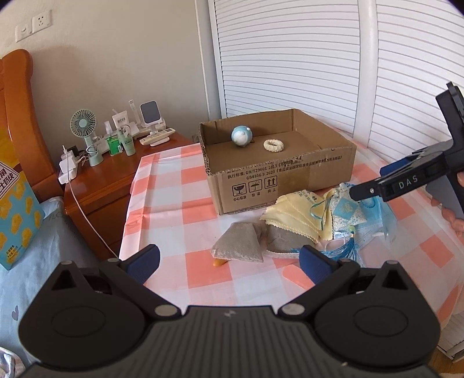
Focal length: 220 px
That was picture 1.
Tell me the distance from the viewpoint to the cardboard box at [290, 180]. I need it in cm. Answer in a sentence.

In camera coordinates, the cardboard box at [290, 180] has a depth of 31.8cm.

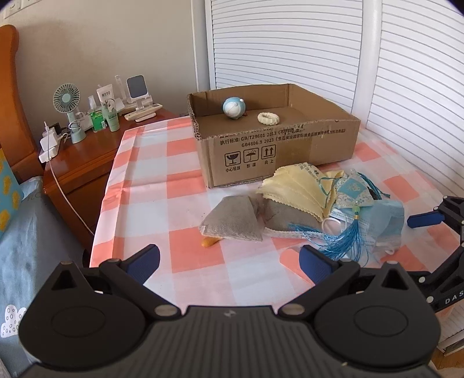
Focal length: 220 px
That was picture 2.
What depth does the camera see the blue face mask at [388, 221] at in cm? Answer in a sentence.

The range from the camera to the blue face mask at [388, 221] is 18.2cm.

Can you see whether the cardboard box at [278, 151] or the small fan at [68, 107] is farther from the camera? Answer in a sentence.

Of the two, the cardboard box at [278, 151] and the small fan at [68, 107], the farther is the small fan.

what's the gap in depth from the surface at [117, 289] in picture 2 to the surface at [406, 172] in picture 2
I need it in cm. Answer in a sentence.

The depth offset of the surface at [406, 172] in picture 2 relative to the surface at [117, 289] in picture 2 is 23.2cm.

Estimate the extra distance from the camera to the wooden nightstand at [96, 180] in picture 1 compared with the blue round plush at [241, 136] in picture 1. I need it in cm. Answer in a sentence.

Seen from the camera, the wooden nightstand at [96, 180] in picture 1 lies further off than the blue round plush at [241, 136] in picture 1 by about 12.5cm.

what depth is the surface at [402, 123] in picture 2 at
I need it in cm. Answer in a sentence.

The range from the camera to the surface at [402, 123] in picture 2 is 37.3cm.

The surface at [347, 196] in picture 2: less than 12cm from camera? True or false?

False

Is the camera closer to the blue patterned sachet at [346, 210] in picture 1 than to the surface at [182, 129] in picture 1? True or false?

True

